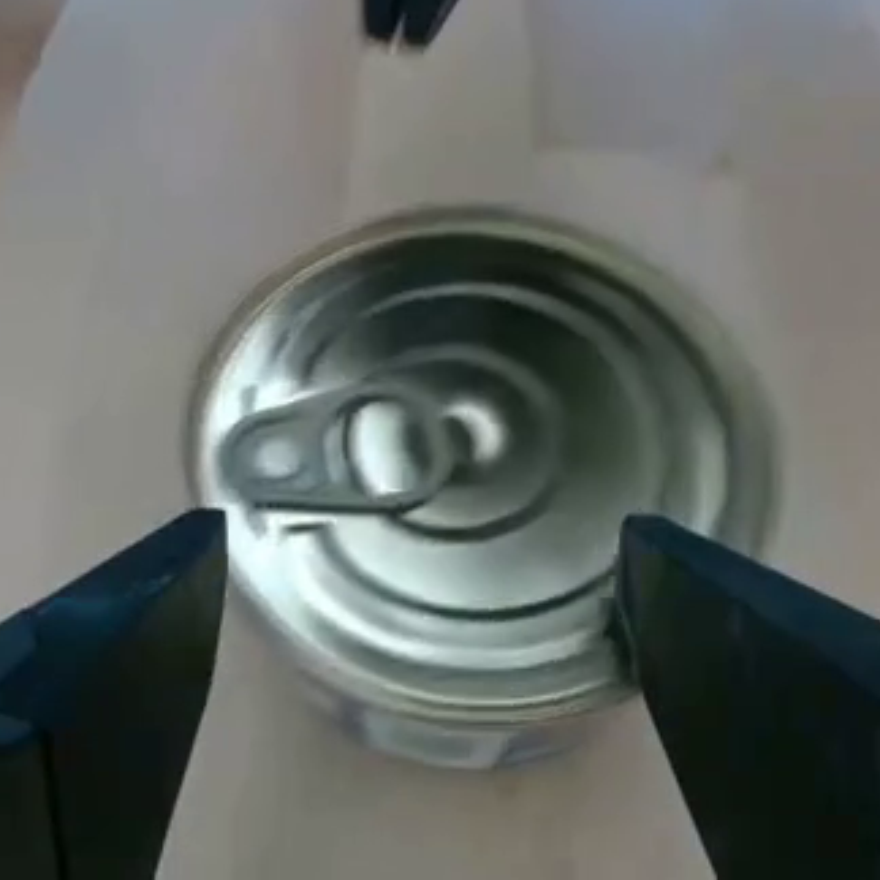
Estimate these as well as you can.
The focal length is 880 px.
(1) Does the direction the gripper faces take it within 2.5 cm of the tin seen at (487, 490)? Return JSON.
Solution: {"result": true}
